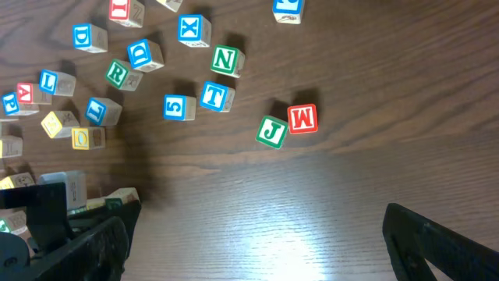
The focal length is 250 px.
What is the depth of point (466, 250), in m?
0.061
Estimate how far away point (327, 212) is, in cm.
30.8
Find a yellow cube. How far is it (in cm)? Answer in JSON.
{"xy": [89, 136], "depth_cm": 35.2}
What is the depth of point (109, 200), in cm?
34.4
